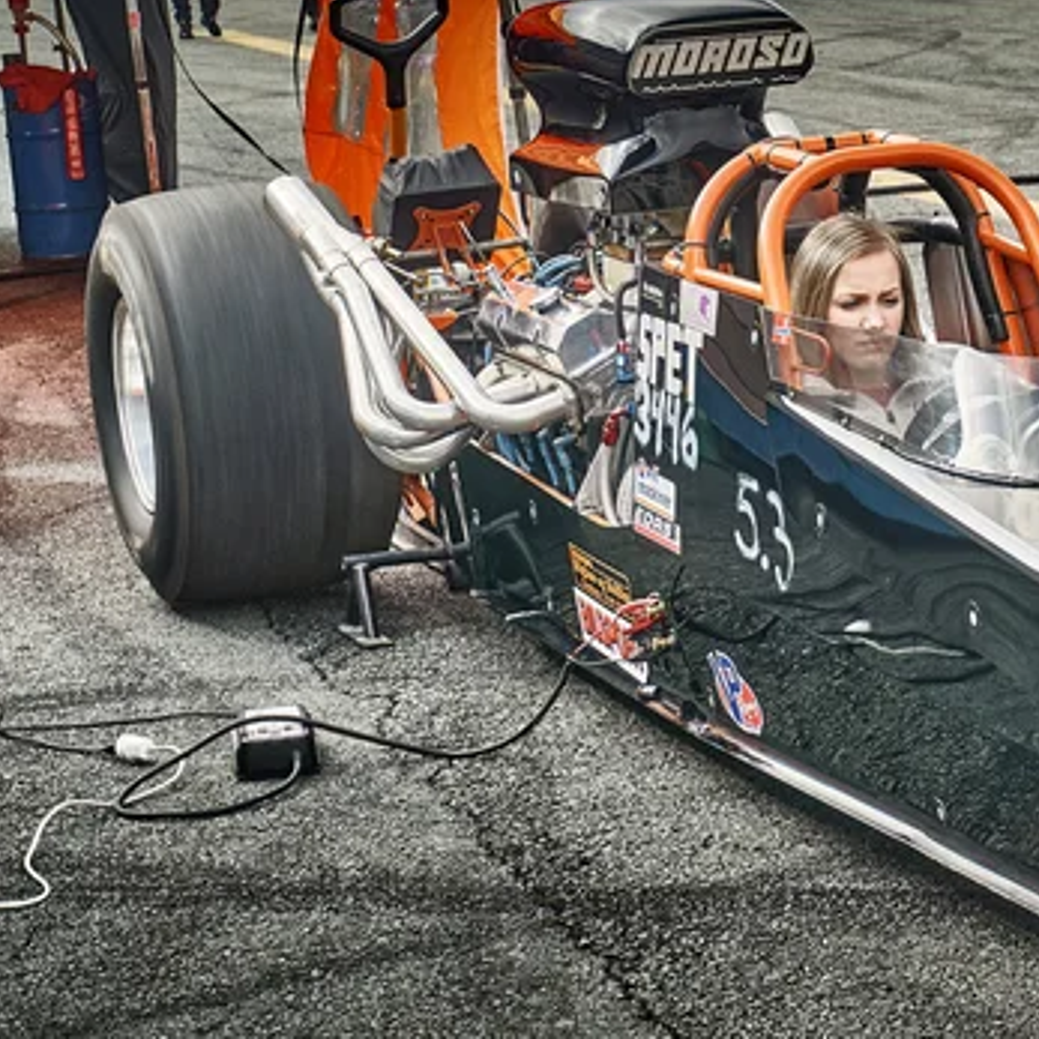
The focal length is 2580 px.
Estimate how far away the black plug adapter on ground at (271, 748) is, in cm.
510.2
